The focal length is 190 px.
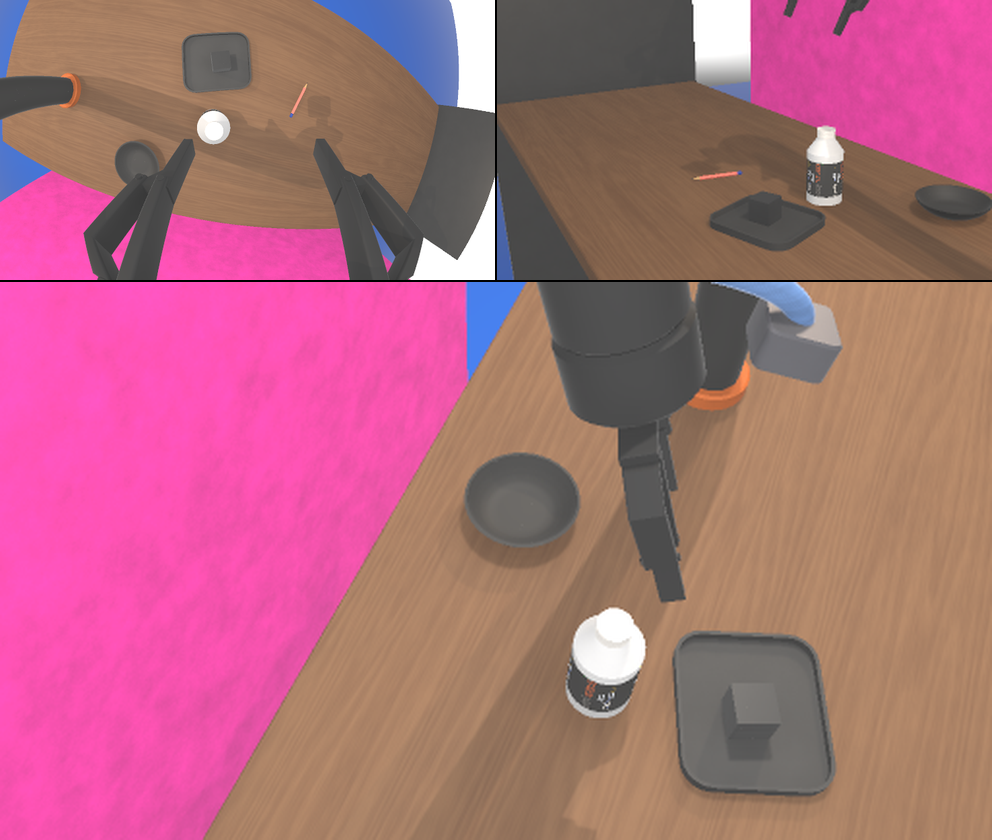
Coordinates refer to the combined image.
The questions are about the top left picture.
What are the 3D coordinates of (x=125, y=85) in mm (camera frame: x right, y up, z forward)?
(-285, 124, 355)

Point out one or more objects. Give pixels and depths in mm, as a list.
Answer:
- bottle (213,126): 295 mm
- bowl (135,160): 392 mm
- pencil (298,101): 440 mm
- tray (201,65): 382 mm

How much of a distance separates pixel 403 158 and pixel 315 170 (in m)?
0.479

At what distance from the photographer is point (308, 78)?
0.441 meters

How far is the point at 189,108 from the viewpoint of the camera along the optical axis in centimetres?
40.0

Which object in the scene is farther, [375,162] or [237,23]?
[375,162]

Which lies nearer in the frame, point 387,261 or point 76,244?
point 76,244

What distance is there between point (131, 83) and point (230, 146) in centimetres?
27.7

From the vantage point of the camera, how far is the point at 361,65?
466mm

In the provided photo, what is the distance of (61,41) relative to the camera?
277mm

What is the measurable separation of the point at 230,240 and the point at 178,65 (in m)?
0.721

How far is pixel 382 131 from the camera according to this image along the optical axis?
533mm

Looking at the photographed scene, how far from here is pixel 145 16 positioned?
32.9 centimetres

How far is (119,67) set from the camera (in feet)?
1.125

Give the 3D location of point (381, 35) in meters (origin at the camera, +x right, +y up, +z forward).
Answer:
(1.383, 1.067, 1.356)

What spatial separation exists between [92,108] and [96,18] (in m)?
0.241

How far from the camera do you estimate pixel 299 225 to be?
1.751 feet

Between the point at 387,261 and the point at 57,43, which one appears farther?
the point at 387,261
